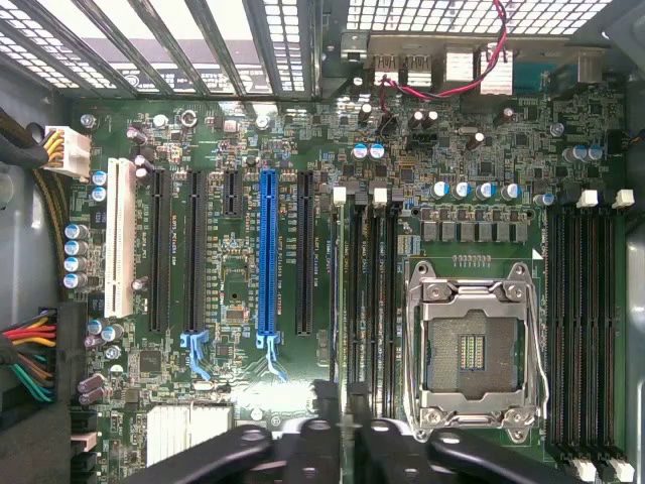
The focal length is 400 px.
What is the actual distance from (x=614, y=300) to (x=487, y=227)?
0.088m

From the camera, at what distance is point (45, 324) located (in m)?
0.201

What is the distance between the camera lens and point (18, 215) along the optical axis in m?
0.201

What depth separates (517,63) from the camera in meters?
0.216

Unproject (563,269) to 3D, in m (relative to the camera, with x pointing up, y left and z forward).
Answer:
(-0.013, -0.141, 0.229)

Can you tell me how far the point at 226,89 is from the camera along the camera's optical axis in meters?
0.218

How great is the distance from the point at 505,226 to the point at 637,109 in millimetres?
103

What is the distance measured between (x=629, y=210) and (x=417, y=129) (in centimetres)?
13.4

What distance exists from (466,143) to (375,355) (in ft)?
0.437

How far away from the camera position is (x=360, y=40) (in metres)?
0.199

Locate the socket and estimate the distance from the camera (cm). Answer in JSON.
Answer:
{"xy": [469, 348], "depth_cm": 22.6}

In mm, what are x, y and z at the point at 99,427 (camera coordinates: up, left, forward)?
(-104, 128, 225)

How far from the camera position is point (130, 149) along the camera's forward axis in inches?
8.92

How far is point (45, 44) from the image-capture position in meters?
0.172

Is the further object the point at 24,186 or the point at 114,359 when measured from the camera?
the point at 114,359

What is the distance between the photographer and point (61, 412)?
196 millimetres

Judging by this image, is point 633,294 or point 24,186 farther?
point 633,294
